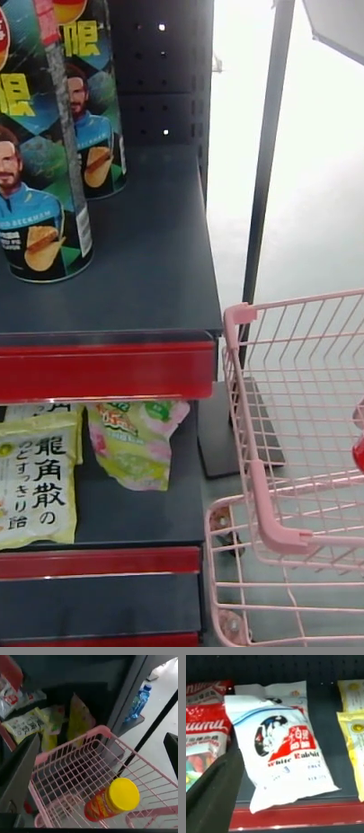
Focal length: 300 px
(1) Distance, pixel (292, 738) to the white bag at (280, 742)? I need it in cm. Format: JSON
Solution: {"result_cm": 2.0}
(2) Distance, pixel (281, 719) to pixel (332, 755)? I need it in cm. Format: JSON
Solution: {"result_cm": 10.1}
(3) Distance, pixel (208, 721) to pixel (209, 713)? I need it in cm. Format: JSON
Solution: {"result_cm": 1.6}
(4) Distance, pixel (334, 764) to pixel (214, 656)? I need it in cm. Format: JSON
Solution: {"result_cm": 30.8}
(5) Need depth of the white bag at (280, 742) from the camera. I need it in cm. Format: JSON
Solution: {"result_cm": 47.8}
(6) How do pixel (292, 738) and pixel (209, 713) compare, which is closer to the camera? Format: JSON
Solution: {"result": "pixel (292, 738)"}
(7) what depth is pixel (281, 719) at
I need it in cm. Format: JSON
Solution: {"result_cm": 48.8}
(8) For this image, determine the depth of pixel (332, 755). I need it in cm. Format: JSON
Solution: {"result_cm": 50.3}
